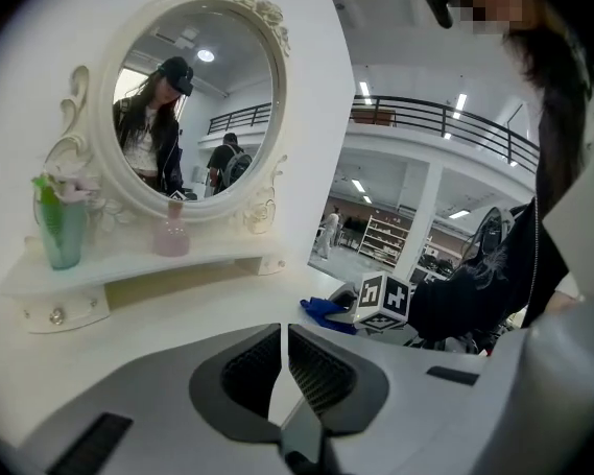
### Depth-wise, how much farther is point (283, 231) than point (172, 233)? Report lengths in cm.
45.4 cm

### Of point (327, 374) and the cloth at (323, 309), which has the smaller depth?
point (327, 374)

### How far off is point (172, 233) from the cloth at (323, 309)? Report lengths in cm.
35.7 cm

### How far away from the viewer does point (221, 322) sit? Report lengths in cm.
26.2 cm

